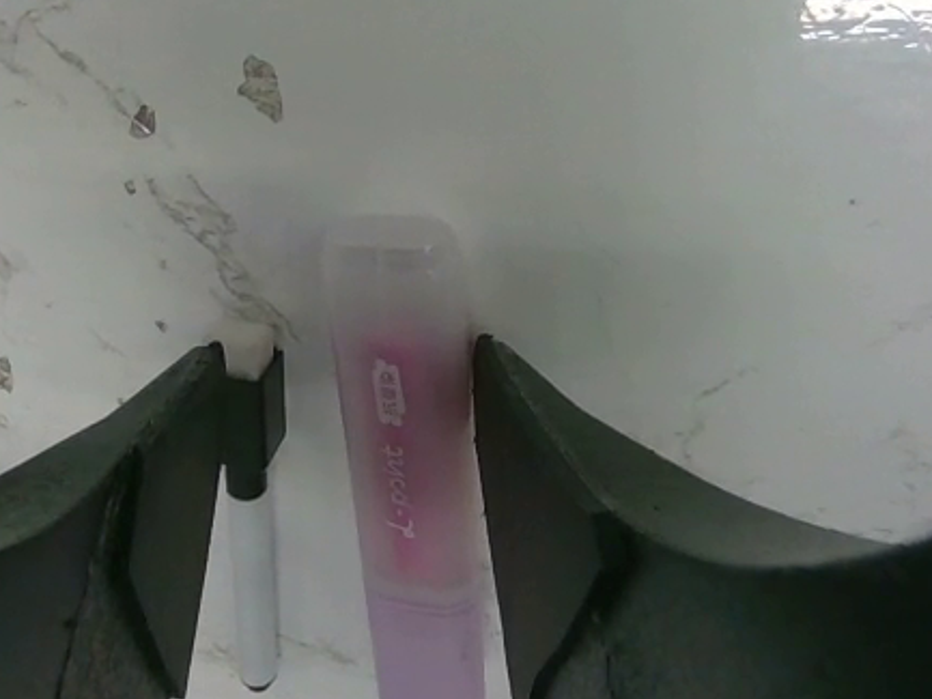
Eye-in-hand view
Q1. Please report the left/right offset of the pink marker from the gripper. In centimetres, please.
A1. right by 0.8

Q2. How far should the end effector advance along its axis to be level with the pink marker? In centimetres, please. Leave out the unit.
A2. 0.9

